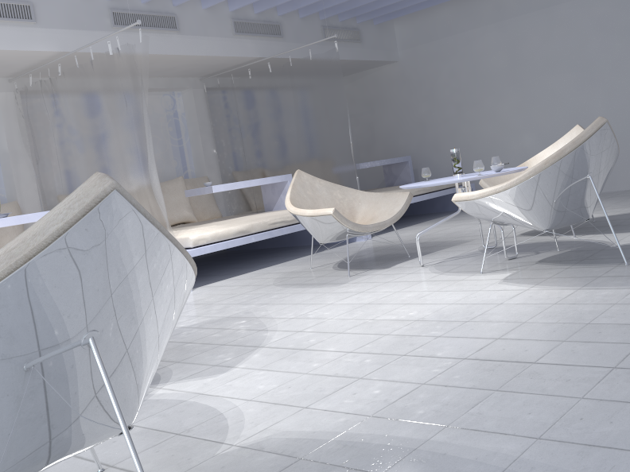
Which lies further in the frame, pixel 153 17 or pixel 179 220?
pixel 179 220

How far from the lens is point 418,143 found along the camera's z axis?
922cm

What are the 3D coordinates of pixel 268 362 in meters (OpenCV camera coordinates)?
(-0.18, 0.50, 2.78)

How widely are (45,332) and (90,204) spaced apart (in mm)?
238

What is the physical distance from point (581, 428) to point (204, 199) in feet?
20.9

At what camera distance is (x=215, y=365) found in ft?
9.46

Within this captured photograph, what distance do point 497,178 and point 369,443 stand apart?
3913 millimetres

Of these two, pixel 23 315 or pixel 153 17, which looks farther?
pixel 153 17

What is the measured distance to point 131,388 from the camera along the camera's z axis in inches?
58.9

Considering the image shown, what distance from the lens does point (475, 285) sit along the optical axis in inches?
143

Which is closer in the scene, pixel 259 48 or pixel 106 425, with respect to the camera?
pixel 106 425

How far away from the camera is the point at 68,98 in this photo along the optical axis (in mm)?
5691

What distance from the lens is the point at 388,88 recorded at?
9.38 meters

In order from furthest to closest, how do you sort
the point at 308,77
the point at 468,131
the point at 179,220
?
the point at 468,131 > the point at 179,220 > the point at 308,77

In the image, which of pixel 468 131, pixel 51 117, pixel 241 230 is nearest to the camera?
pixel 241 230

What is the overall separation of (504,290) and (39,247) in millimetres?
2653

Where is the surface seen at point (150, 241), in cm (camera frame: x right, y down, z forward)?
(-31, 1, 132)

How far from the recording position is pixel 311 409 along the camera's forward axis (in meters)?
2.14

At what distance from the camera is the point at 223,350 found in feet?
10.3

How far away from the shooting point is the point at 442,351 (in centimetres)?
253

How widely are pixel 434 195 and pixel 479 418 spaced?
5.99 m

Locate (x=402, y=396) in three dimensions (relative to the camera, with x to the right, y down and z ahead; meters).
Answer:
(0.26, 0.48, 2.13)

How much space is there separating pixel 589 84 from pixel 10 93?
19.4ft
